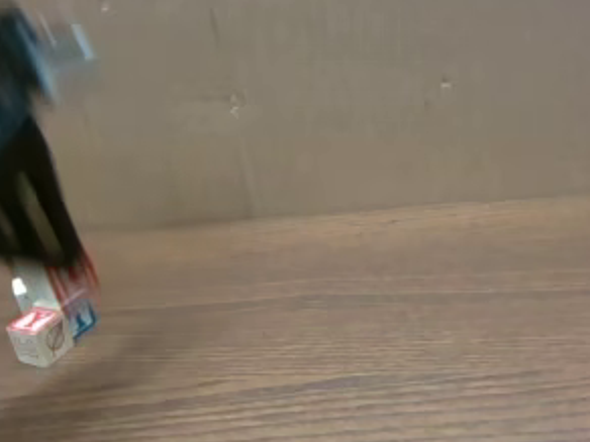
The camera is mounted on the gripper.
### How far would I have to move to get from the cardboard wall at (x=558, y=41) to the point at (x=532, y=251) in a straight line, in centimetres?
~17.8 cm

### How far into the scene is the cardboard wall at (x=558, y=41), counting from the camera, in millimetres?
~545 mm

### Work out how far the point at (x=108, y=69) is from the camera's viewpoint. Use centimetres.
~61.6 cm

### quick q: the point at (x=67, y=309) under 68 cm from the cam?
yes

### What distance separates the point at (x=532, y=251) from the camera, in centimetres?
~51.1 cm

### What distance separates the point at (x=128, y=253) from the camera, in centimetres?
~62.7 cm

